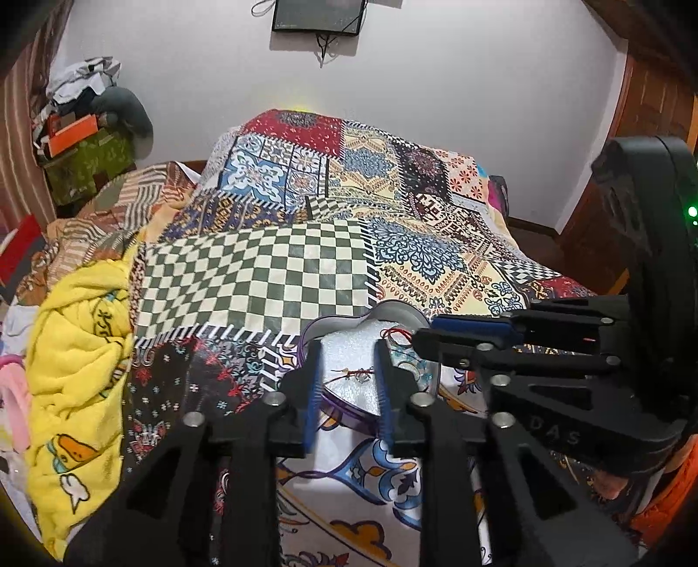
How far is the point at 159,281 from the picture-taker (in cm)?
23.5

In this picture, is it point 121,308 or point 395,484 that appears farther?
point 121,308

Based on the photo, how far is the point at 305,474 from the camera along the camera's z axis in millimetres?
131

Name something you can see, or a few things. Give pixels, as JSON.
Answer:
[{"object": "red string bracelet", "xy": [356, 372]}]

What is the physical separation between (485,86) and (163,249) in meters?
1.60

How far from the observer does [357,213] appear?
14.31 inches

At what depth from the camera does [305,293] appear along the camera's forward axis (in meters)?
0.23

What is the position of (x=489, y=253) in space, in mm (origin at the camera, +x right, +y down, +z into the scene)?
(275, -54, 476)

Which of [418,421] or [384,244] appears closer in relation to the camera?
[418,421]

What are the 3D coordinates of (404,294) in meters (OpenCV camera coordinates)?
(0.050, 0.012, 0.240)

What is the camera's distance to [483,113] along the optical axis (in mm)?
1152

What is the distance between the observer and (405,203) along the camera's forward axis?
21.84 inches

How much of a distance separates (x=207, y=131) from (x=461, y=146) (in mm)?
1431

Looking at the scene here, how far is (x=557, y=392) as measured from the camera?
7.0 cm

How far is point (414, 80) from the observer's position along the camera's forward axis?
104.0cm

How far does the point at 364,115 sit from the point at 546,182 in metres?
1.39

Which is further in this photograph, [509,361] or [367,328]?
[367,328]

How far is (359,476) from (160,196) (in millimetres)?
887
